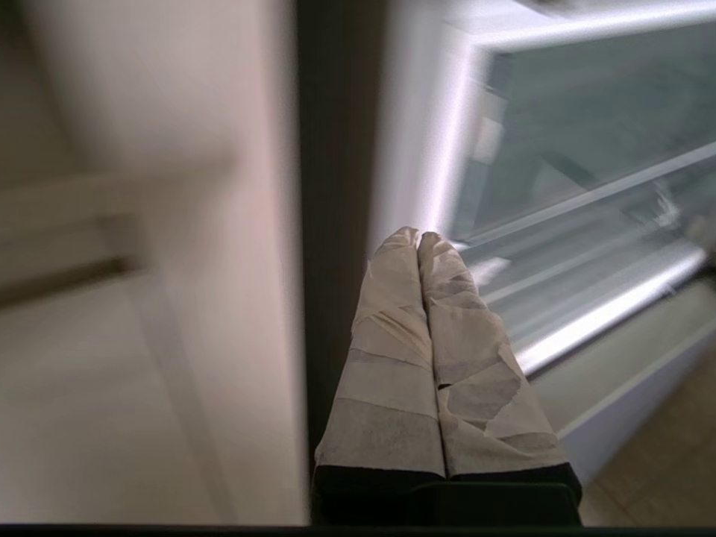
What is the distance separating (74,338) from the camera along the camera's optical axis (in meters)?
0.222

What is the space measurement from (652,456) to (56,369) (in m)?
1.522

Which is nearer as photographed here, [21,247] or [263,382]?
[21,247]

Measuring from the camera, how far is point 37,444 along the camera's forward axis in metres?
0.243

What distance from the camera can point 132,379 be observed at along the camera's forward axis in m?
0.254

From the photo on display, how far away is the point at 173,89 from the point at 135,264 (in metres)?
0.077

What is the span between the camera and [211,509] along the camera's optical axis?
1.227 ft

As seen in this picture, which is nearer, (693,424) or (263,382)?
(263,382)

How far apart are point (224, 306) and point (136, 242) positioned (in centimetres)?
6.7

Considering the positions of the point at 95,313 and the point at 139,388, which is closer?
the point at 95,313

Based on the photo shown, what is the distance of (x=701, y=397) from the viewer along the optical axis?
1.459 metres

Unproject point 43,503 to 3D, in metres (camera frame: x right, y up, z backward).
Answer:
(-0.168, -0.126, -0.267)

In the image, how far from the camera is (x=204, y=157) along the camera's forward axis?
213 millimetres

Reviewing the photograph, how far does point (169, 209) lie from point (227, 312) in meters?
0.075

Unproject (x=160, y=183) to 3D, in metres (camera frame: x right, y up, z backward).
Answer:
(-0.081, 0.035, -0.206)

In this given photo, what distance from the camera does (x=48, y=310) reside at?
8.15 inches

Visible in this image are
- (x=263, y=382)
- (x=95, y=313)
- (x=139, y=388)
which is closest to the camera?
(x=95, y=313)

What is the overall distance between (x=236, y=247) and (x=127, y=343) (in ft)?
0.226

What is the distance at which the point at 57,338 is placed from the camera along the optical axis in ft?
0.712

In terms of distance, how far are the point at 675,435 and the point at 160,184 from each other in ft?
5.267

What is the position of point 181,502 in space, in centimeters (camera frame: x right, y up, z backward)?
(-12.3, -16.3, -34.4)

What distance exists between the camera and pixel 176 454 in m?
0.310

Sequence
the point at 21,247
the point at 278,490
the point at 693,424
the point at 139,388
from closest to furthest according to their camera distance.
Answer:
the point at 21,247 → the point at 139,388 → the point at 278,490 → the point at 693,424
